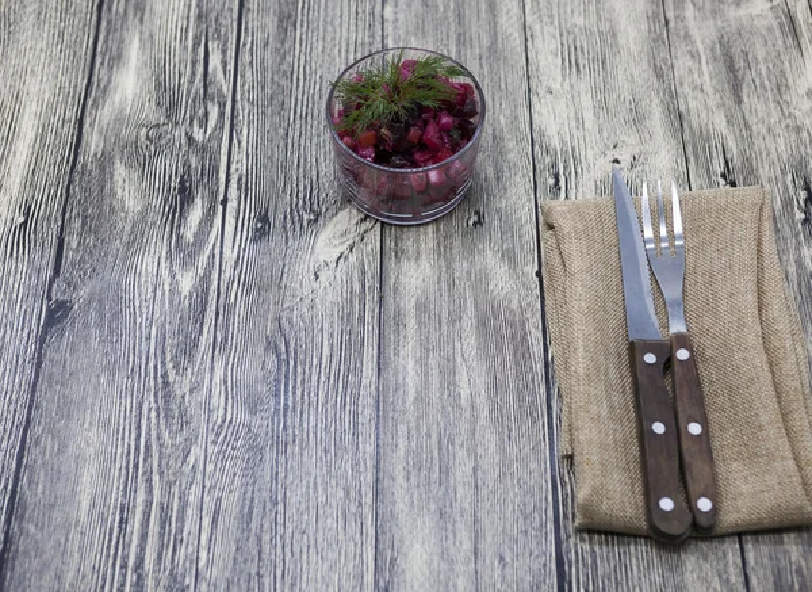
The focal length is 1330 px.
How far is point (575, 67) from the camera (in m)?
0.830
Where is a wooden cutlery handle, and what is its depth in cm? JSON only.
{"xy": [693, 434], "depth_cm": 66.7}
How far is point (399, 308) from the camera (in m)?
0.746
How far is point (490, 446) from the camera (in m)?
0.704
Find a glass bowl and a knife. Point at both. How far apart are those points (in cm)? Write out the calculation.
Glass bowl: at (405, 182), depth ≈ 72.9 cm
Knife: at (650, 378), depth ≈ 68.2 cm
Difference across the image ≈ 16.3 cm
Depth difference = 72.9 - 68.2 = 4.7 cm
Distance = √(difference across the image² + depth difference²) = √(16.3² + 4.7²) = 17.0 cm
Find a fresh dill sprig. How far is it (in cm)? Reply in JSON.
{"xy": [394, 92], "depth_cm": 72.3}
